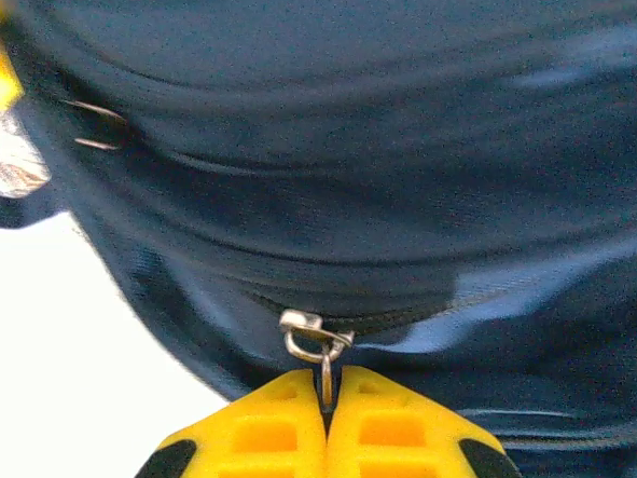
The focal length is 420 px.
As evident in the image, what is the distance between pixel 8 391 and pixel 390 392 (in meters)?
0.214

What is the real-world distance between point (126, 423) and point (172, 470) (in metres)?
0.167

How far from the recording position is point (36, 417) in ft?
0.671

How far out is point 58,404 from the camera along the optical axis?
0.203 meters

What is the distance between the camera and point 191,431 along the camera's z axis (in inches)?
2.67

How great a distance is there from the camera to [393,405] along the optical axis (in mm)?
75

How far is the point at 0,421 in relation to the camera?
20.6 centimetres

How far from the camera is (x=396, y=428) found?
0.072 m

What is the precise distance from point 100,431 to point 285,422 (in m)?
0.172

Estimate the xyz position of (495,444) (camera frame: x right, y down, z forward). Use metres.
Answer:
(0.027, 0.031, 0.063)

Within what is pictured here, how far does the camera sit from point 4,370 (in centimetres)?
20.7

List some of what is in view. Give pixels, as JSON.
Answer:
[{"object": "bag", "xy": [354, 137]}]

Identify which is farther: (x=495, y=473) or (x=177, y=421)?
(x=177, y=421)

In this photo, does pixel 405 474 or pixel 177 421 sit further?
pixel 177 421

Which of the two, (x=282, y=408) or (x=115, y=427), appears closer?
(x=282, y=408)

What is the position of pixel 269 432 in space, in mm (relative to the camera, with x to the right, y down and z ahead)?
(-8, 33, 73)

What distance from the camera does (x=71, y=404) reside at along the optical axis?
0.203 m
